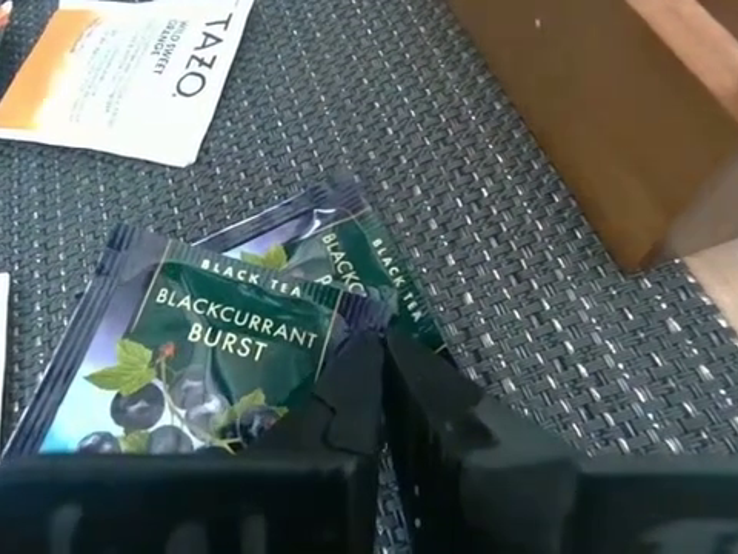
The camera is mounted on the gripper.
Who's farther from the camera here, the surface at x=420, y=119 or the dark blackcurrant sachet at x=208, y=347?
surface at x=420, y=119
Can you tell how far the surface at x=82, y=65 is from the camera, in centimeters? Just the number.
16.6
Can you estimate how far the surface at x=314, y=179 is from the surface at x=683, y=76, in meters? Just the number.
0.078
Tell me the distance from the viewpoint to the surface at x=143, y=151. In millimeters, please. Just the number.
141
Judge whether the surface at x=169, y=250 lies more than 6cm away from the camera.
Yep
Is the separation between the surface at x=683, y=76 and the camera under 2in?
Nope
